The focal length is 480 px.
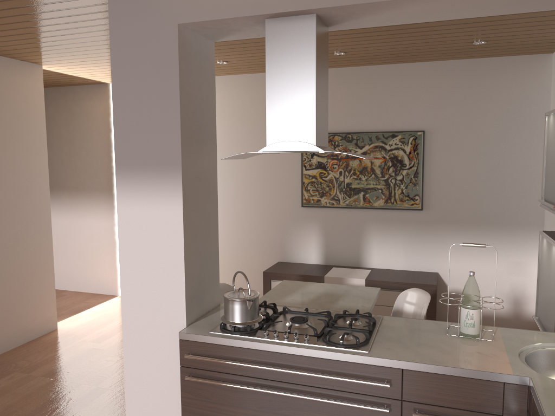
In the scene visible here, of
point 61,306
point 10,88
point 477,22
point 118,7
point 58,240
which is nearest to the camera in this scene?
point 118,7

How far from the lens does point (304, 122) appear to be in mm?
2258

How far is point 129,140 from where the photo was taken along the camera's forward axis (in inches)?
98.2

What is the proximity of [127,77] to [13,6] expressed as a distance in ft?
3.60

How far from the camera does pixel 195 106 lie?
2526mm

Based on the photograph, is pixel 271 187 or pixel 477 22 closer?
pixel 477 22

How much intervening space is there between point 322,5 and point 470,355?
1.67m

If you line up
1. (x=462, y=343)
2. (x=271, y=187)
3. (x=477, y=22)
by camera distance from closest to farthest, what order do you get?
(x=462, y=343) → (x=477, y=22) → (x=271, y=187)

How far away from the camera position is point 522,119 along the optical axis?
4.50 meters

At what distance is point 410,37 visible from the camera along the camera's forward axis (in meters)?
3.75

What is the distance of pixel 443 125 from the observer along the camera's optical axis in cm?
474

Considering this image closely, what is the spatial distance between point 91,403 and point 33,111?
2834 mm

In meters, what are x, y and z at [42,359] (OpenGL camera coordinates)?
(-2.10, -1.35, -4.29)

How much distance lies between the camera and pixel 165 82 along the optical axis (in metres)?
2.39

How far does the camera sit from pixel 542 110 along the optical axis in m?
4.44

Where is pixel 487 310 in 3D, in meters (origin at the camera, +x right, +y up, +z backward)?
(2.09, -1.02, -4.78)

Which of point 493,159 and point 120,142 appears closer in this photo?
point 120,142

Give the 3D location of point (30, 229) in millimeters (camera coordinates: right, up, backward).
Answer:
(-2408, -214, -4678)

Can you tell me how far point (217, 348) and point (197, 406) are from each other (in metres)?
0.34

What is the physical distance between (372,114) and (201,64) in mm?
2758

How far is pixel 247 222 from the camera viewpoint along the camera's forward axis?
18.2ft

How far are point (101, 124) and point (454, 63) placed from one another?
13.7 feet

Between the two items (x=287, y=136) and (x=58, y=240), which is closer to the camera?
(x=287, y=136)
